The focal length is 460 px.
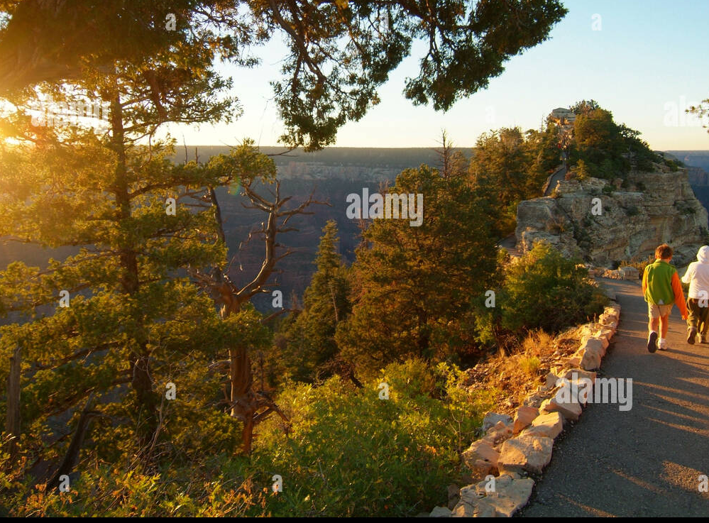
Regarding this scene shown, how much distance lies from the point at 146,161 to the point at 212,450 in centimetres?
574

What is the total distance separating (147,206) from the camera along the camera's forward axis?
31.6ft

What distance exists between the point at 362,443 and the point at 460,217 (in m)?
12.7

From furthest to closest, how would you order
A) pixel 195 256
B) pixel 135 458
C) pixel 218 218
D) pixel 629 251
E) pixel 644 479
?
pixel 629 251 > pixel 218 218 > pixel 195 256 > pixel 135 458 > pixel 644 479

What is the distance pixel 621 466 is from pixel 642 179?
102ft

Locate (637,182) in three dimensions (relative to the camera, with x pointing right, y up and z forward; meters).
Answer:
(18.61, 5.17, 29.13)

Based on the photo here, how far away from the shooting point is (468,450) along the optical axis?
4.57 metres

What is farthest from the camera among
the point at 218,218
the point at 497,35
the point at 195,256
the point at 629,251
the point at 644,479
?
the point at 629,251

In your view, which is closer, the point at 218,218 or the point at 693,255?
the point at 218,218

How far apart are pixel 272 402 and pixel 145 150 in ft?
21.9

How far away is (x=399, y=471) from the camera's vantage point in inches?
168

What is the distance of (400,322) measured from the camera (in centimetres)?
1700

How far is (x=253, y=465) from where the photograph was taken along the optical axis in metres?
5.19

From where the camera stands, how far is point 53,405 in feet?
27.2

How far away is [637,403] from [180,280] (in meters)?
8.30

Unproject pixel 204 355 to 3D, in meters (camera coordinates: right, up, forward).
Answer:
(-2.93, -1.85, 9.51)

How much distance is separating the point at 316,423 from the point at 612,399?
3.56 meters

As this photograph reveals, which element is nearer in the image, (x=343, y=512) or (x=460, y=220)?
(x=343, y=512)

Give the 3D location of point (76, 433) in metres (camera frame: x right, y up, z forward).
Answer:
(-4.48, -2.78, 7.99)

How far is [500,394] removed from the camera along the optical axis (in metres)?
6.99

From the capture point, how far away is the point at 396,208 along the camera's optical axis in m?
16.9

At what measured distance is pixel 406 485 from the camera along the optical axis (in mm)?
4216

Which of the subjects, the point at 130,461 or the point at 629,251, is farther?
the point at 629,251
